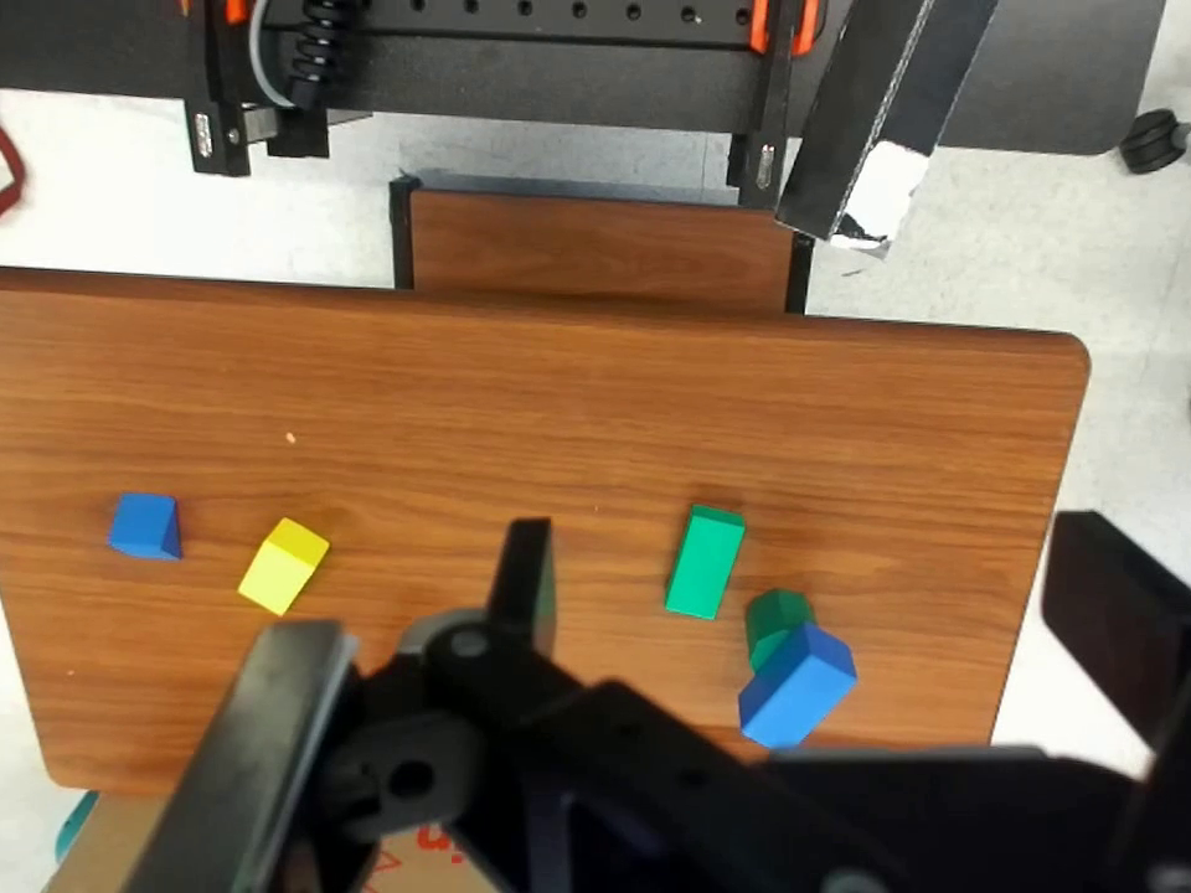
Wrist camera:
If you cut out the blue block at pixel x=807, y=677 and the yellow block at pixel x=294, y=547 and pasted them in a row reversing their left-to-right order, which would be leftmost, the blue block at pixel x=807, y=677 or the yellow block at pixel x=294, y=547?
the blue block
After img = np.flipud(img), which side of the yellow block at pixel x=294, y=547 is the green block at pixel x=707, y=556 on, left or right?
right
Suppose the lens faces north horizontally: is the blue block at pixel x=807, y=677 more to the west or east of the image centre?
east
